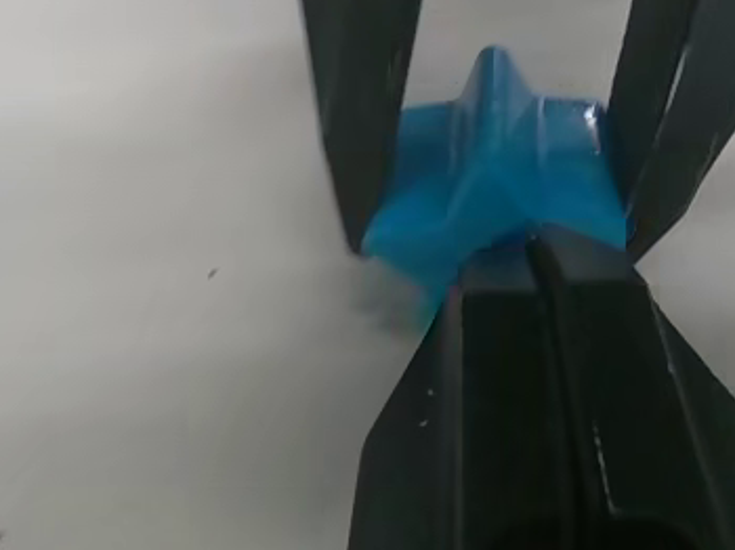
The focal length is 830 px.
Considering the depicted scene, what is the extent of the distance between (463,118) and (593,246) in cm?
3.3

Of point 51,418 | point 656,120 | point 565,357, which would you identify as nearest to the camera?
point 565,357

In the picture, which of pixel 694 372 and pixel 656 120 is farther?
pixel 656 120

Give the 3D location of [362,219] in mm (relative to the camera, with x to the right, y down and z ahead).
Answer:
(-1, -8, 111)

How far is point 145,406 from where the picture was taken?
12.0 cm

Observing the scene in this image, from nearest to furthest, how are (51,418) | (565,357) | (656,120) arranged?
(565,357) → (656,120) → (51,418)

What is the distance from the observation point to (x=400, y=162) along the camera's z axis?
0.113m

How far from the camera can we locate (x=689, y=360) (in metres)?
0.070

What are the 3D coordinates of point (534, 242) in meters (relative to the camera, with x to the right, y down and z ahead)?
(0.019, -0.004, 0.092)

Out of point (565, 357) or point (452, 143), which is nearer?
point (565, 357)

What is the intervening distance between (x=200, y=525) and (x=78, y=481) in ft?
0.060

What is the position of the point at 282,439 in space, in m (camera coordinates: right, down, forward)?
(-0.011, 0.021, 0.114)

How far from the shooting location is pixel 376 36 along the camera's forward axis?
9.8cm

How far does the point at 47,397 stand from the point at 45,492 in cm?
1.4

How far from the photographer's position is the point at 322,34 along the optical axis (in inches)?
3.93

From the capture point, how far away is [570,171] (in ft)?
0.346

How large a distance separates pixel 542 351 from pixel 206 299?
72 mm

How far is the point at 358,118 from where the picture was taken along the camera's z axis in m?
0.103

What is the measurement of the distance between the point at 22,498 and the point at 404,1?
8.0cm

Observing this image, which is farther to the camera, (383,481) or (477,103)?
(477,103)

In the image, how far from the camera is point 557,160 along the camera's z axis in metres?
0.106

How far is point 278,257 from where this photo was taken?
0.133m
